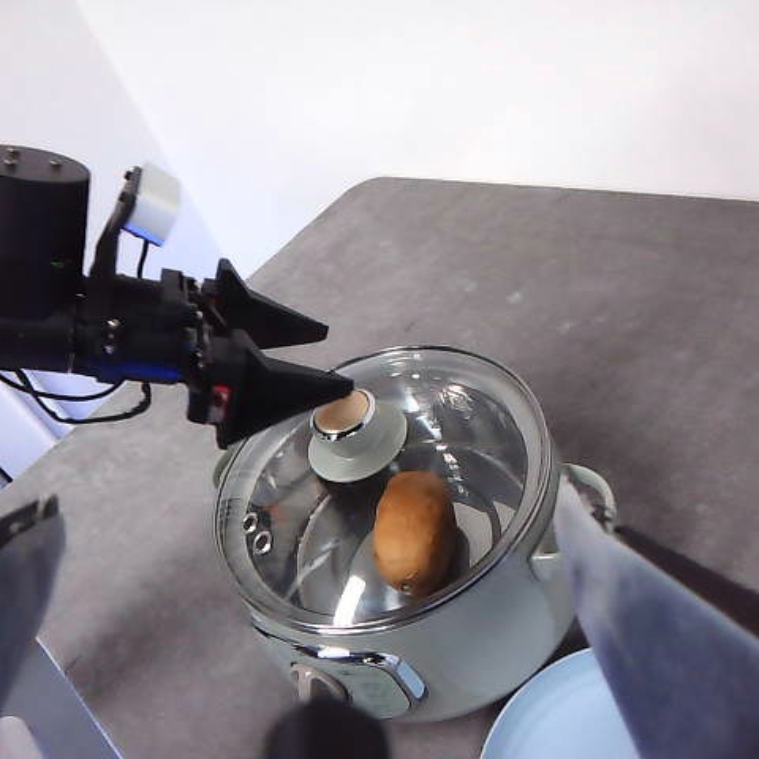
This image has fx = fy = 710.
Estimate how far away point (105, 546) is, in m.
0.75
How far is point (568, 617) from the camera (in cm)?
45.9
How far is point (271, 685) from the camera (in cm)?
55.7
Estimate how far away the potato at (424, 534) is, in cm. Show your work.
Real span ≈ 6.2 cm
Edge pixels: (372, 534), (459, 534)
Span in pixels = 459 − 372 = 87 px
Depth = focal length × real span / span in pixels = 710 × 6.2 / 87 = 50.6 cm
